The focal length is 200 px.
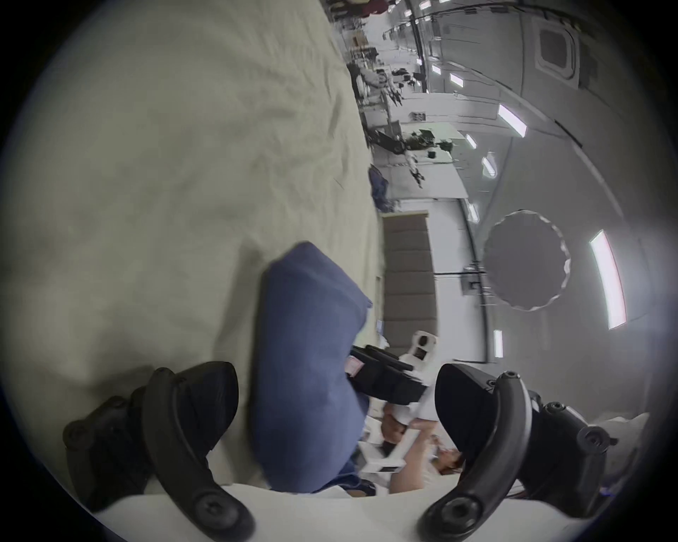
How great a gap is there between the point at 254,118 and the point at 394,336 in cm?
120.6

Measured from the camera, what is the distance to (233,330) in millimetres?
97

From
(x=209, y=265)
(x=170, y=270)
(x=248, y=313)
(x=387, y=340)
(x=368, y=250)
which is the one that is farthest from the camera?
(x=387, y=340)

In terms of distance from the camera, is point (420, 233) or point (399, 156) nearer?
point (420, 233)

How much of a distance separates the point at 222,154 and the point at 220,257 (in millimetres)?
58

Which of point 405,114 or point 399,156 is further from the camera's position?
point 405,114

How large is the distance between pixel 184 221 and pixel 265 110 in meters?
0.11

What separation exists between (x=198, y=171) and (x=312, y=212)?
0.14 metres

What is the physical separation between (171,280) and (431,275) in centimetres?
133.7

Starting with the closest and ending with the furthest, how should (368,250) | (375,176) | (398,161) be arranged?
(368,250), (375,176), (398,161)

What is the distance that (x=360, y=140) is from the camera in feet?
2.17

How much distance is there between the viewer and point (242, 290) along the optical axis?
0.349 ft

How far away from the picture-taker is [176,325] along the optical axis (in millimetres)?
63

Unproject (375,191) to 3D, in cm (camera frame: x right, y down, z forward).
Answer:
(18.2, -40.4, 93.9)

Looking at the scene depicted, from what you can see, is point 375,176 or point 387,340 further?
point 387,340

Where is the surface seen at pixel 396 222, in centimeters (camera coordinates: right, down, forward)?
(44.0, -37.5, 145.3)

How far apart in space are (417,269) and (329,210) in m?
1.13

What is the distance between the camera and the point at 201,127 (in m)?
0.07

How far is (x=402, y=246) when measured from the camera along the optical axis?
1356mm

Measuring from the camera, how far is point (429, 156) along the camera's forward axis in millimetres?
2239

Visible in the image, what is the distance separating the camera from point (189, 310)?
0.07m

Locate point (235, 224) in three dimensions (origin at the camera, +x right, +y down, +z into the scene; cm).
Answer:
(-5.8, -2.7, 10.2)

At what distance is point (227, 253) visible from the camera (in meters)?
0.10
